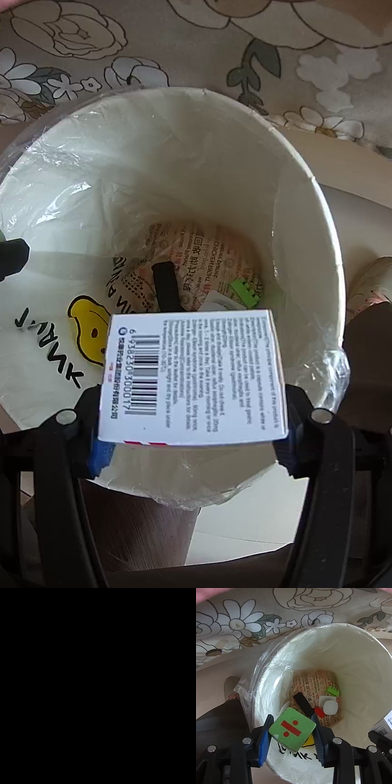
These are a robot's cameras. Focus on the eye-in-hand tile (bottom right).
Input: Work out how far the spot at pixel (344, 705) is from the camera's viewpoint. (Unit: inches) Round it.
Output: 14
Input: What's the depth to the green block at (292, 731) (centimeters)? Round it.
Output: 9
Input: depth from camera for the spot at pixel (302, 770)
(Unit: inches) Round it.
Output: 7
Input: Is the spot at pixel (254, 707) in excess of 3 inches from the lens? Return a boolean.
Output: true
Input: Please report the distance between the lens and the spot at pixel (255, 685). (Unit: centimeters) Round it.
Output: 13
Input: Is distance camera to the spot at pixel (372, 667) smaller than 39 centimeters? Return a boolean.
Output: true
